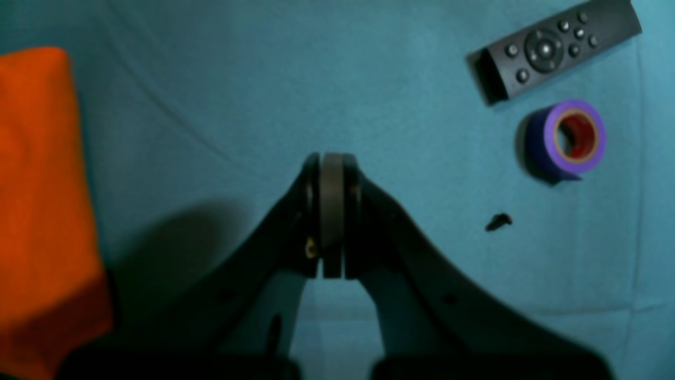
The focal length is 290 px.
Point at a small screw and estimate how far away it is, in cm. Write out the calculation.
Location: (498, 221)
Edge pixels: (485, 226), (510, 217)
Apparent size = √((510 − 485)² + (226 − 217)²) = 27 px
True size ≈ 1.8 cm
Depth = focal length × true size ÷ apparent size = 290 × 1.8 ÷ 27 = 19.3 cm
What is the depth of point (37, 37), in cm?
14.8
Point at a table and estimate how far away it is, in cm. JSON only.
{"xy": [211, 106], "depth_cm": 16.5}
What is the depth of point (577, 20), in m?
0.202
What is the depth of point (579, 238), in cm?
21.6
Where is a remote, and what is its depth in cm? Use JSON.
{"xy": [553, 50], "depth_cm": 19.5}
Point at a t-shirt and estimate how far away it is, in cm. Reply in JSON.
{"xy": [42, 185], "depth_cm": 14.0}
